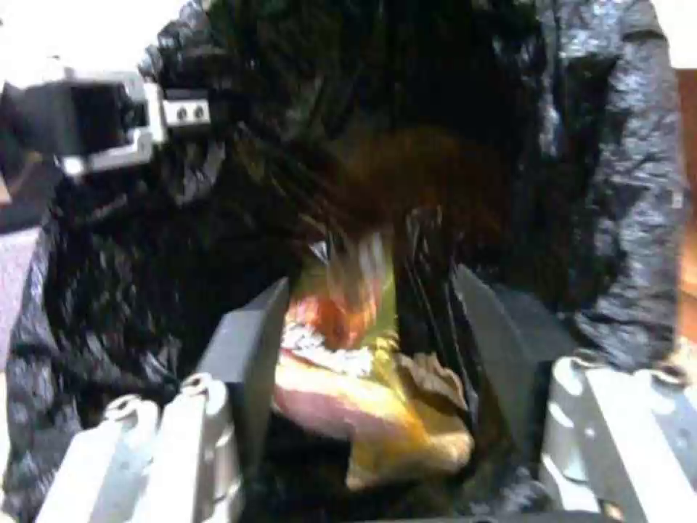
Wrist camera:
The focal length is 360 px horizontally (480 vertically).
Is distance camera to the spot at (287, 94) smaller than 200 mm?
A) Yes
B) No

B

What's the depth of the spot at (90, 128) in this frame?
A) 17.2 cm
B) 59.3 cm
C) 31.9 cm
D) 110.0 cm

A

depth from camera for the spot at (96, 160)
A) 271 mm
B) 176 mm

B

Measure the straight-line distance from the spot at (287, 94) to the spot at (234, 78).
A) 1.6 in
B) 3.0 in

A

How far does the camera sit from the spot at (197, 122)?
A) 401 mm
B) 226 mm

B

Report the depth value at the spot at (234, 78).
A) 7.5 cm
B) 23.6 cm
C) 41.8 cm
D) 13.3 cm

B

